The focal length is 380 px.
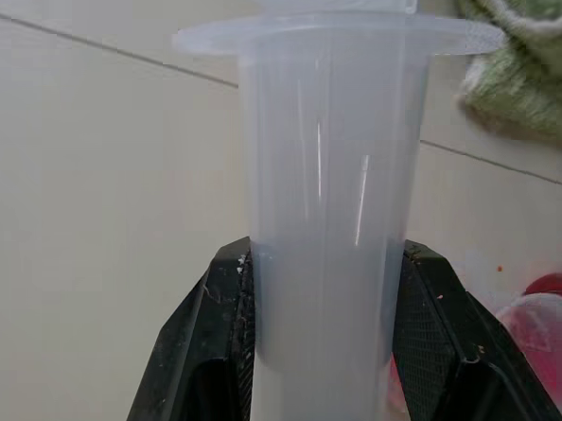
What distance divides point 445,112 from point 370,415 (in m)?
0.20

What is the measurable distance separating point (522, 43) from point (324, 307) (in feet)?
0.74

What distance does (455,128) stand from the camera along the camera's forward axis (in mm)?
238

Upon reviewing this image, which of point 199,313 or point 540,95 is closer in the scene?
point 199,313

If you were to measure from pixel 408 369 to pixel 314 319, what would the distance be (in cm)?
2.2

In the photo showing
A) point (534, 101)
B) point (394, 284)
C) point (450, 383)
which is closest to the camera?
point (450, 383)

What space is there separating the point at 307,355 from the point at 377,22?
0.221 ft

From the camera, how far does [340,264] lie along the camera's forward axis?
0.07 m

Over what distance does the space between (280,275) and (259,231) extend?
10 millimetres

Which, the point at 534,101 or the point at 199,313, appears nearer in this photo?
the point at 199,313

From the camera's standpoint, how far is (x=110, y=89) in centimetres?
18.3

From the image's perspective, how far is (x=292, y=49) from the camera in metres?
0.07

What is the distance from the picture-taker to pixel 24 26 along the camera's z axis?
0.571 ft

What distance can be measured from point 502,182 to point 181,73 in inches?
8.40

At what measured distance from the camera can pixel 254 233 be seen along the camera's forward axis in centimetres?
8.2

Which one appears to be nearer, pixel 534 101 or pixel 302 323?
pixel 302 323

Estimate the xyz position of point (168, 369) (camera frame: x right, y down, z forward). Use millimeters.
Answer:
(-18, 26, 60)

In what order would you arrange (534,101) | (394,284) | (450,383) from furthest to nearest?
1. (534,101)
2. (394,284)
3. (450,383)

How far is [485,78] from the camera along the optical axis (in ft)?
0.74

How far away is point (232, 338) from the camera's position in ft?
0.20

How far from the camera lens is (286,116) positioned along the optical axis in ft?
0.23

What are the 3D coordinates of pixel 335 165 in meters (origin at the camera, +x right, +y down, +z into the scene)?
(0.010, -0.009, 0.071)

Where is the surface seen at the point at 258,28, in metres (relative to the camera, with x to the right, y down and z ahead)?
(-0.004, -0.034, 0.070)
